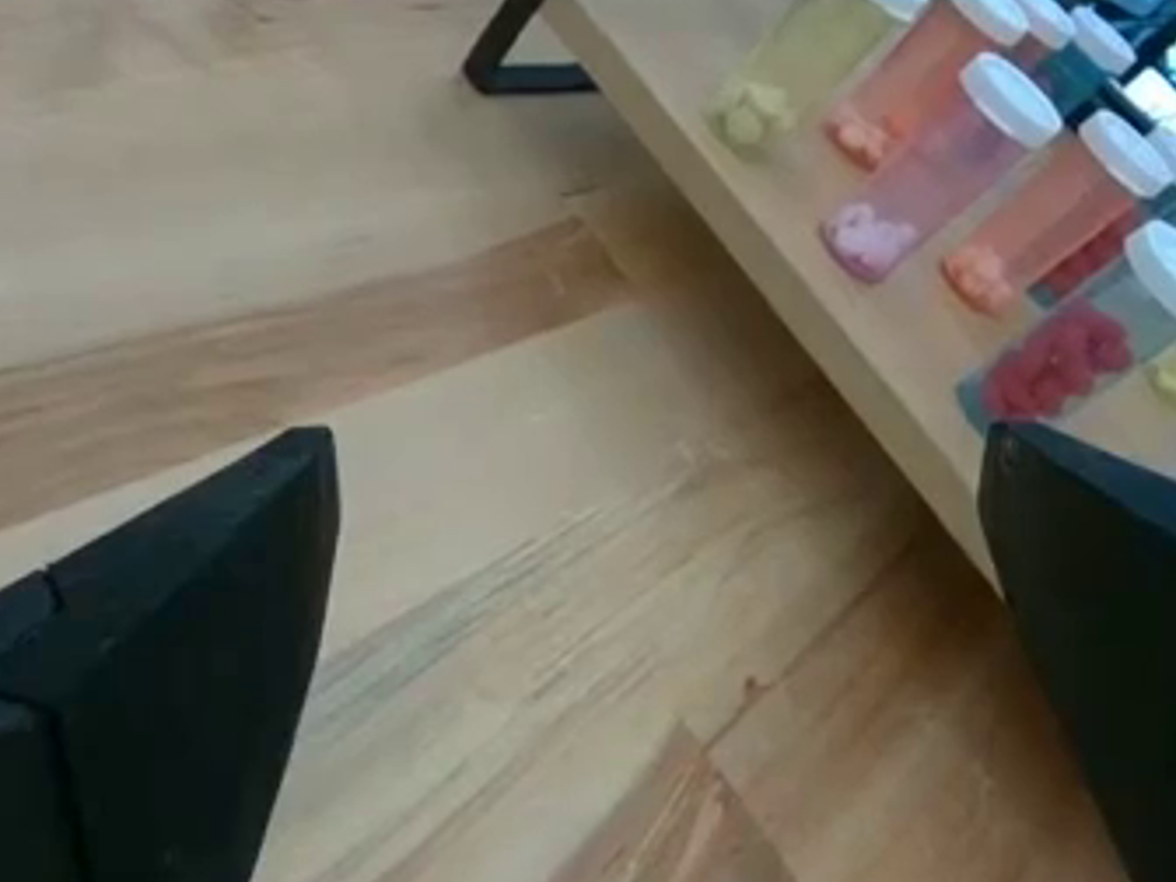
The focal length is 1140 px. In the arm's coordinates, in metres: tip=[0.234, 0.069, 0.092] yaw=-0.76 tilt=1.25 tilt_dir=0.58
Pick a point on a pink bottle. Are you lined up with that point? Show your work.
Pink bottle: at (992, 127)
Going straight down, the gripper lands at: (231, 845)
Error right in the picture: about 0.116 m
Error up in the picture: about 0.155 m
Picture right, in the arm's axes = (cos(yaw), sin(yaw)) = (cos(-0.76), sin(-0.76)) = (0.725, -0.689)
Picture up, in the arm's axes = (-sin(yaw), cos(yaw)) = (0.689, 0.725)
Move = error right * picture right + error up * picture up = 0.116 * (0.725, -0.689) + 0.155 * (0.689, 0.725) = (0.191, 0.032) m
New position = tip + move = (0.234, 0.069) + (0.191, 0.032) = (0.425, 0.101) m
Length of the move = sqrt(0.191^2 + 0.032^2) = 0.194 m
Lined up (within 0.02 m)? 0.194 >= 0.02, so no
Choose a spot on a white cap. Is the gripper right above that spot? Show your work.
White cap: at (1170, 267)
Going straight down, the gripper lands at: (231, 845)
Error right in the picture: about 0.151 m
Error up in the picture: about 0.119 m
Picture right, in the arm's axes = (cos(yaw), sin(yaw)) = (cos(-0.76), sin(-0.76)) = (0.725, -0.689)
Picture up, in the arm's axes = (-sin(yaw), cos(yaw)) = (0.689, 0.725)
Move = error right * picture right + error up * picture up = 0.151 * (0.725, -0.689) + 0.119 * (0.689, 0.725) = (0.191, -0.018) m
New position = tip + move = (0.234, 0.069) + (0.191, -0.018) = (0.425, 0.051) m
Length of the move = sqrt(0.191^2 + (-0.018)^2) = 0.192 m
Lined up (within 0.02 m)? 0.192 >= 0.02, so no
